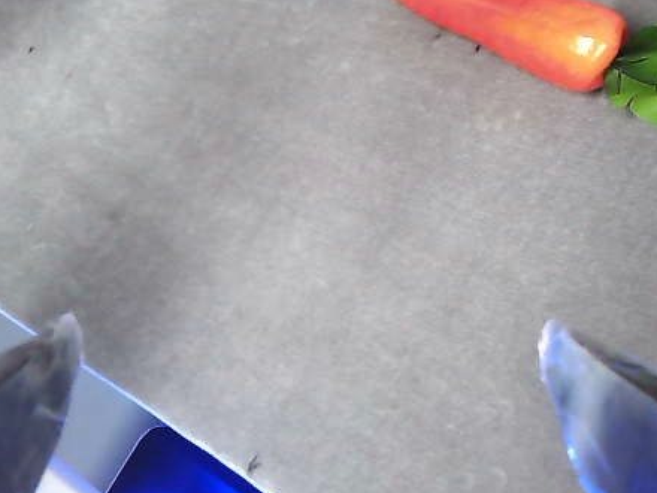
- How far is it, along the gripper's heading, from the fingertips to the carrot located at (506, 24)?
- Estimated 23.8 cm.
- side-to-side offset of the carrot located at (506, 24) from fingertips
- Roughly 9.7 cm right for the carrot located at (506, 24).
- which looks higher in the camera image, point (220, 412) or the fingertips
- In the camera image, the fingertips appear higher than point (220, 412).
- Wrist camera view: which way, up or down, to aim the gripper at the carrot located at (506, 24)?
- I'd say up.
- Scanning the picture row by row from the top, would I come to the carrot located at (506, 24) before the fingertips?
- Yes.
